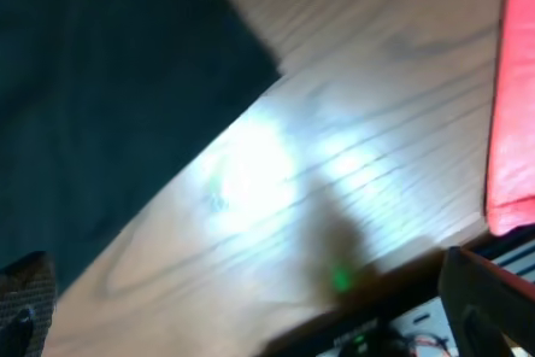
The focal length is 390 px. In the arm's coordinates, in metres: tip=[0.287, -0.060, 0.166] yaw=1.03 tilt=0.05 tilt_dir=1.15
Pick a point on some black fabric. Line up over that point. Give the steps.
Black fabric: at (64, 60)
Where the gripper would land: (231, 80)
Gap right in the image ≈ -0.105 m
Gap up in the image ≈ 0.015 m
Image right, in the arm's axes = (cos(yaw), sin(yaw)) = (cos(1.03), sin(1.03)) = (0.515, 0.857)
Image up, in the arm's axes = (-sin(yaw), cos(yaw)) = (-0.857, 0.515)
Move = gap right × image right + gap up × image up = -0.105 × (0.515, 0.857) + 0.015 × (-0.857, 0.515) = (-0.067, -0.082) m
Target = tip + move = (0.287, -0.060) + (-0.067, -0.082) = (0.220, -0.142) m
Distance to move = √((-0.067)² + (-0.082)²) = 0.106 m
Lined up to begin with (within 0.02 m)? 0.106 ≥ 0.02, so no
